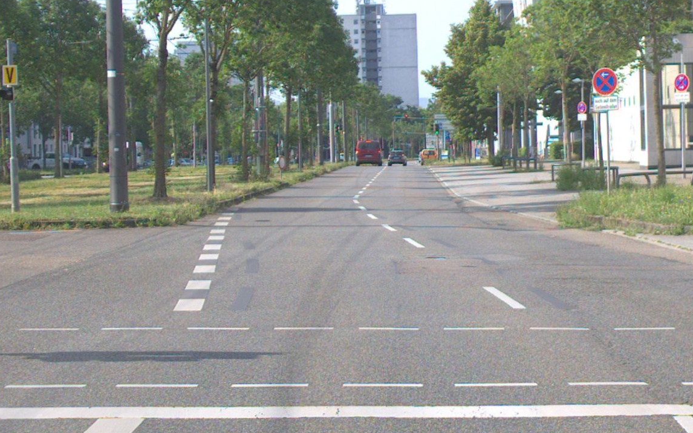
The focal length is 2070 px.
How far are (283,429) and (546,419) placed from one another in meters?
1.50

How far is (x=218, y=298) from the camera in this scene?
2074 cm

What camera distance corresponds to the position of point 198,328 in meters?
17.6

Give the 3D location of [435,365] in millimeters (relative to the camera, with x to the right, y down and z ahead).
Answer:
(624, 1042, 14606)

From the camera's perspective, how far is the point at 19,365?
14513 millimetres

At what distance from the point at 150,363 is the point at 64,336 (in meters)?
2.44

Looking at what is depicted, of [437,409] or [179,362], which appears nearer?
[437,409]

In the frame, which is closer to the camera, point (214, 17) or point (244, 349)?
point (244, 349)

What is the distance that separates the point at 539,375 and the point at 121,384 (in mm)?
2764

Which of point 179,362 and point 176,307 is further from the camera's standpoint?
point 176,307

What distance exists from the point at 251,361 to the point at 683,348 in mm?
3385

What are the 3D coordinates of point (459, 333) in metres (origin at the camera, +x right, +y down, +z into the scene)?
(0.93, 0.96, 17.12)

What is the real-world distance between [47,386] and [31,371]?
0.90 meters

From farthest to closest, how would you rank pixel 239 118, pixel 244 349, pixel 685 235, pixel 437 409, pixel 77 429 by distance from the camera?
pixel 239 118 > pixel 685 235 > pixel 244 349 > pixel 437 409 > pixel 77 429

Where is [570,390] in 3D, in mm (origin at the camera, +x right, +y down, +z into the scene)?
(1400, 1080, 12951)

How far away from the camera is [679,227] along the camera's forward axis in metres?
34.4

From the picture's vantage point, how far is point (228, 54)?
61781mm

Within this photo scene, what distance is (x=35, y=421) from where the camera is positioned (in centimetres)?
1164

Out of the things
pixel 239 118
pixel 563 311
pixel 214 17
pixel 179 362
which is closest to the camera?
pixel 179 362

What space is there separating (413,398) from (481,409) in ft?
2.06

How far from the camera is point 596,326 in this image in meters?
17.8

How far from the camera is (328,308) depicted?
776 inches

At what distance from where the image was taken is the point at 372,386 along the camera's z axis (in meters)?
13.1
